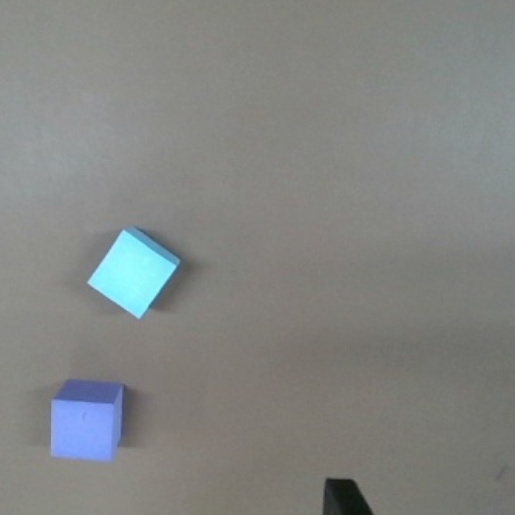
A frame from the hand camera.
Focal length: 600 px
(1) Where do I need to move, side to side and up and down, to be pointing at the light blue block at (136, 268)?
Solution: Left: 3.4 cm; up: 4.5 cm.
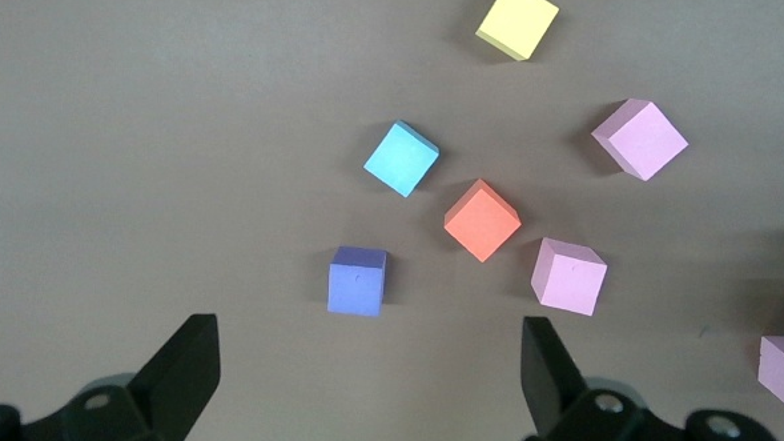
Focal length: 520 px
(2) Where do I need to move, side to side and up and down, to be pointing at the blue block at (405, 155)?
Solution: Right: 1.3 cm; up: 2.2 cm.
